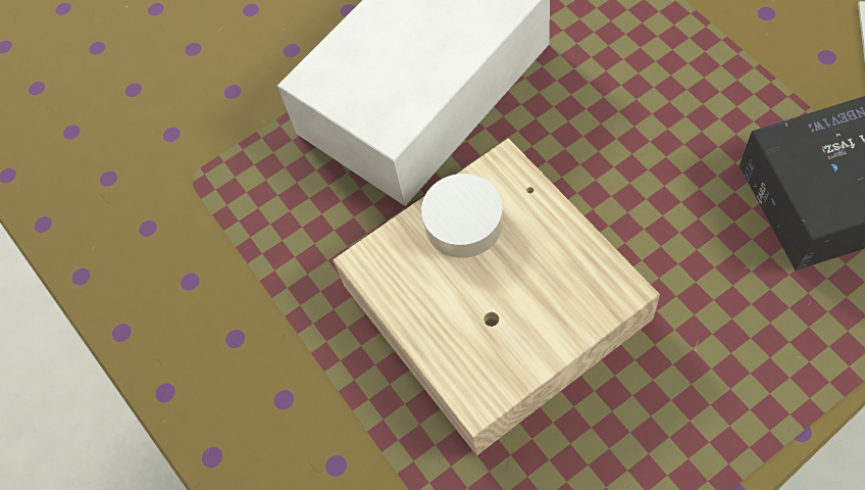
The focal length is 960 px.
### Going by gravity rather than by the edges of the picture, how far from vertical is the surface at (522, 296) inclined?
90°

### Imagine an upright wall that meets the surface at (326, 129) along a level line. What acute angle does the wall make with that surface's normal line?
90°

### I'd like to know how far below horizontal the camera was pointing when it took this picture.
63°

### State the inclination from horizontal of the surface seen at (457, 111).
90°

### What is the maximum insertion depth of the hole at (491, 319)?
0.4 in

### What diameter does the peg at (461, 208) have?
1.9 in

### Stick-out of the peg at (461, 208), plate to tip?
0.7 in

